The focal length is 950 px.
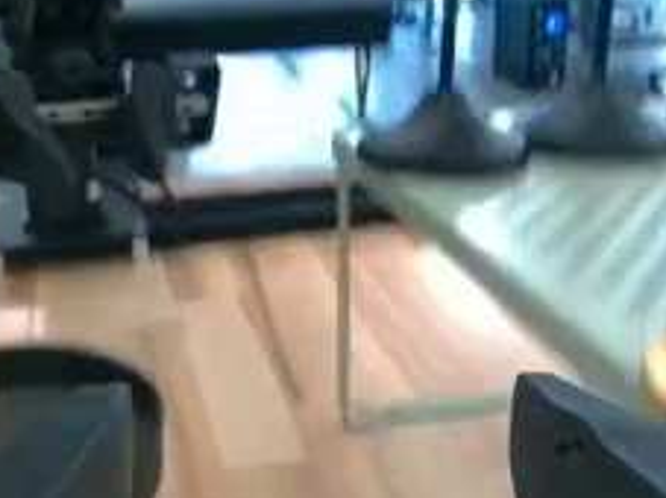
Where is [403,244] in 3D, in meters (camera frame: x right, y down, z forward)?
(0.052, -0.003, 0.752)

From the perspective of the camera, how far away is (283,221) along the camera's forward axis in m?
0.765

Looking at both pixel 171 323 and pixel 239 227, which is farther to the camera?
pixel 239 227

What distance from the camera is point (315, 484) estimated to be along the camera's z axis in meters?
0.445

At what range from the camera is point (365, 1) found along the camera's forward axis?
1.048 meters

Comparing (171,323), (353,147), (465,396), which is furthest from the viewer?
(171,323)

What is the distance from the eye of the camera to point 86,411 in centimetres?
8.9

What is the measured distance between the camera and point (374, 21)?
1062mm

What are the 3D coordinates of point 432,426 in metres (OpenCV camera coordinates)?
(0.049, 0.091, 0.495)

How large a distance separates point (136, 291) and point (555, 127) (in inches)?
13.90

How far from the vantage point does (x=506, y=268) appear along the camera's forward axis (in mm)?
291

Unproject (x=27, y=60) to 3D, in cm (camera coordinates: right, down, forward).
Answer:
(-16.8, -10.4, 50.9)

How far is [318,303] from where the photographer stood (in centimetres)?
64.1

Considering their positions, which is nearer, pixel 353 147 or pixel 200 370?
pixel 353 147

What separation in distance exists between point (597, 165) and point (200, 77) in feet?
0.836

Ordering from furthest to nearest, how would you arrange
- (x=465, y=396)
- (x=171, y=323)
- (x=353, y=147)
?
(x=171, y=323) > (x=465, y=396) > (x=353, y=147)

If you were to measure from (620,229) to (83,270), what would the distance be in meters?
0.465

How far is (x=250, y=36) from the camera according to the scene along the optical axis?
101.8 cm

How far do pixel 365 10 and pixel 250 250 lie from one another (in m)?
0.420

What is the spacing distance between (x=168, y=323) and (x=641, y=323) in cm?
40.0

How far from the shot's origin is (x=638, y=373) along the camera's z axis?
228 mm
